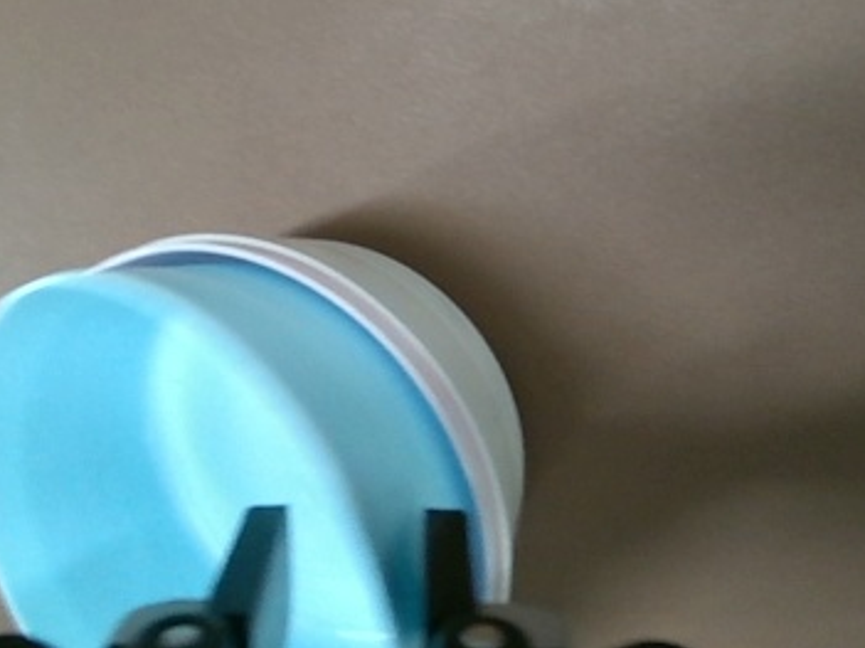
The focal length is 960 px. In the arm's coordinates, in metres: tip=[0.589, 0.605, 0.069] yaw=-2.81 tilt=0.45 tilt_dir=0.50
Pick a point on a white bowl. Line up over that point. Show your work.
White bowl: at (476, 365)
Where the gripper would land: (492, 427)
Offset right in the image ≈ 0.003 m
Offset up in the image ≈ 0.021 m
Image right, in the arm's axes = (cos(yaw), sin(yaw)) = (cos(-2.81), sin(-2.81)) = (-0.946, -0.326)
Image up, in the arm's axes = (-sin(yaw), cos(yaw)) = (0.326, -0.946)
Move = offset right * image right + offset up * image up = 0.003 * (-0.946, -0.326) + 0.021 * (0.326, -0.946) = (0.004, -0.021) m
Target = tip + move = (0.589, 0.605) + (0.004, -0.021) = (0.593, 0.584) m
Distance to move = sqrt(0.004^2 + (-0.021)^2) = 0.021 m
Lined up already (within 0.02 m)? 0.021 >= 0.02, so no
